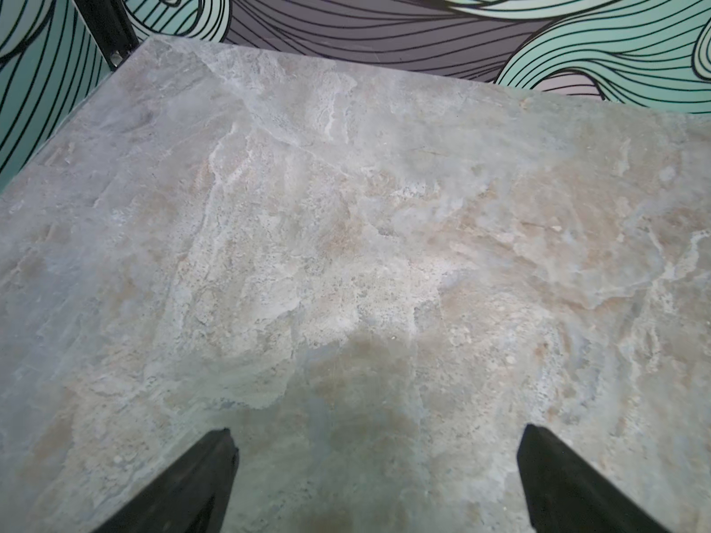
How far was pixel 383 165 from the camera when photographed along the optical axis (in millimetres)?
252

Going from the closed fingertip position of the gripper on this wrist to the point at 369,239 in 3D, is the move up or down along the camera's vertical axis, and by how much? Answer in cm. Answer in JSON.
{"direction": "up", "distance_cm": 6.9}

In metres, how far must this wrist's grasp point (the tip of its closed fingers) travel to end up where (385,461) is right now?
0.06

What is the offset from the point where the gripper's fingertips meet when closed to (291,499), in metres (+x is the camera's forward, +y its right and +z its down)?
(0.036, -0.034, 0.042)

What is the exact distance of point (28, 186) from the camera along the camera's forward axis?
21.5 centimetres

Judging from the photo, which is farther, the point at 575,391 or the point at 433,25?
the point at 433,25

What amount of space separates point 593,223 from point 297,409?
260mm

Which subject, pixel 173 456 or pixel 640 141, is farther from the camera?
pixel 640 141

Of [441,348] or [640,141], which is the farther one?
[640,141]

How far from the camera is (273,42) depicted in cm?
36.2

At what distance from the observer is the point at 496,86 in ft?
1.12

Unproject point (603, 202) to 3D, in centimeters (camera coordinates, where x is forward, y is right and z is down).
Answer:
(24.8, 21.8, -5.2)

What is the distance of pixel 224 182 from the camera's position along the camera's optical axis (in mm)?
229

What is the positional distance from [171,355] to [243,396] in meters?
0.04

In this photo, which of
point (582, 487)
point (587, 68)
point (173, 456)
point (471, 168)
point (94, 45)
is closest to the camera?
point (582, 487)

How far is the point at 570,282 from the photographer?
0.659ft

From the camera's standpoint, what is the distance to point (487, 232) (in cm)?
22.0

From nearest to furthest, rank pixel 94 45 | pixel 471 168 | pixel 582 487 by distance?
1. pixel 582 487
2. pixel 471 168
3. pixel 94 45

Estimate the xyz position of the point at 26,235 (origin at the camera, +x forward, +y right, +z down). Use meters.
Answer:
(0.194, -0.197, -0.018)

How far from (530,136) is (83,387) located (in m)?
0.38

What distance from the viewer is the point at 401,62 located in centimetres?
36.6

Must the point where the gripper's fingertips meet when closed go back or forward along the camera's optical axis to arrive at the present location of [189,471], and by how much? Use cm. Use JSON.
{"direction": "back", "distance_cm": 1.8}

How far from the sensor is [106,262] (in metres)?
0.19

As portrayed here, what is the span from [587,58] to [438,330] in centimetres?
40.5

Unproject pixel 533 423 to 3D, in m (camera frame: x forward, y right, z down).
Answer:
(0.151, 0.095, 0.078)

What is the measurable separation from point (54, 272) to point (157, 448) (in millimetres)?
119

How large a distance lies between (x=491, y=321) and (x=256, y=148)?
0.22 metres
